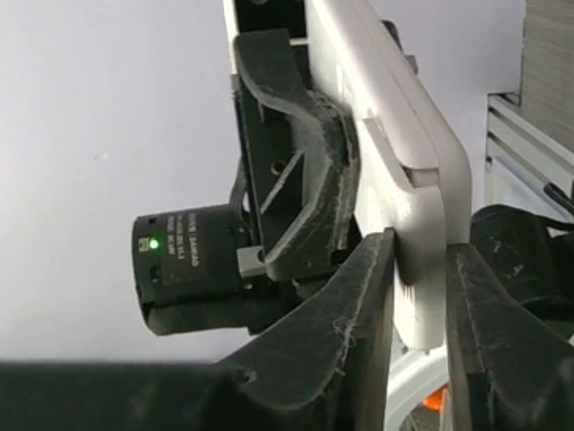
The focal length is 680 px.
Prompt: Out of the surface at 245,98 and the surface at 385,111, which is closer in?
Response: surface at 385,111

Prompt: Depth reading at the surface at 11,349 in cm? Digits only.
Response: 79.9

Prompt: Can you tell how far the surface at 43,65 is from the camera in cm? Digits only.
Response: 67.3

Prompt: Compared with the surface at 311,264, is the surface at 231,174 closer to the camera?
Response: Nope.

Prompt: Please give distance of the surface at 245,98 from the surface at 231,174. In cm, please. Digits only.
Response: 46.8

